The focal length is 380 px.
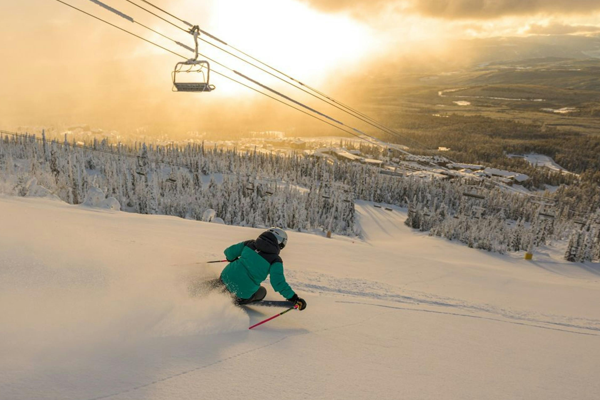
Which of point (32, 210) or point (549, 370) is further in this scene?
point (32, 210)

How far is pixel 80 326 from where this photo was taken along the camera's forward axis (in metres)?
4.83

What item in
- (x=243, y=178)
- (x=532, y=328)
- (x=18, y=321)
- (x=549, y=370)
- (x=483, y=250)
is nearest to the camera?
(x=18, y=321)

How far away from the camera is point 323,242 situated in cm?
1828

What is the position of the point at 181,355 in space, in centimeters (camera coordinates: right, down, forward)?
(-140, 184, 447)

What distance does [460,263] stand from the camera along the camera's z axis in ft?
68.7

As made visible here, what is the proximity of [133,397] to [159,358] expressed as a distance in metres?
0.92

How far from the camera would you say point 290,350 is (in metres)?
5.21

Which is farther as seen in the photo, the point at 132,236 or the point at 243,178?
the point at 243,178

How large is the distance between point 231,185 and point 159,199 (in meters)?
13.2

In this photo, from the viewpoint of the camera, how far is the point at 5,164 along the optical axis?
7413cm

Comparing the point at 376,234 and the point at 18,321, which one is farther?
the point at 376,234

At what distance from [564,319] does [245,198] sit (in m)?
63.7

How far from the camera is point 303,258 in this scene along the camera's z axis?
1322 cm

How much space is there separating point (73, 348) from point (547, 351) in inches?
306

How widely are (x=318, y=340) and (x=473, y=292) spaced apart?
28.7 ft

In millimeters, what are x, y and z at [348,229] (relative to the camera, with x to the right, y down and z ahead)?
(7451, 4685, 57419)

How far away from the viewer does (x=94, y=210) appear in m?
15.1

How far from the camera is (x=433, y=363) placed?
5.41 m

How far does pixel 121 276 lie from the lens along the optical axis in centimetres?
668

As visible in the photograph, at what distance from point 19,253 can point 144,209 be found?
66033 mm

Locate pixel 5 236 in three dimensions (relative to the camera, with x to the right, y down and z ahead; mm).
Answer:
(-4994, 640, 6636)

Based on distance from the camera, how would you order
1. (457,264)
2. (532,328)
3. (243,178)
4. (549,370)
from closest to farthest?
(549,370) → (532,328) → (457,264) → (243,178)
